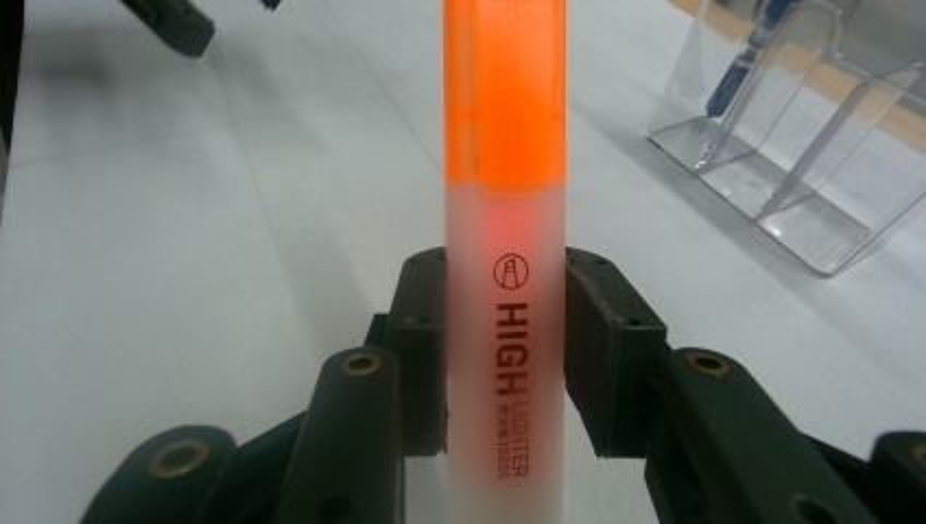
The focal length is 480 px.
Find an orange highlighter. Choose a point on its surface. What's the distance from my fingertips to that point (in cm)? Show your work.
Where the fingertips would meet: pixel (499, 298), depth ≈ 11.2 cm
Orange highlighter: pixel (503, 33), depth ≈ 8.5 cm
Forward = object depth - fingertip depth = 8.5 - 11.2 = -2.7 cm
Right of the fingertips ≈ -0.1 cm
Down from the fingertips ≈ -4.9 cm
Distance = sqrt(forward^2 + right^2 + down^2) = sqrt((-2.7)^2 + (-0.1)^2 + (-4.9)^2) = 5.6 cm
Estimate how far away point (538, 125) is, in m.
0.09
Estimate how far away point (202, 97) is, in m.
0.29
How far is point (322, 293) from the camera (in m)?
0.20
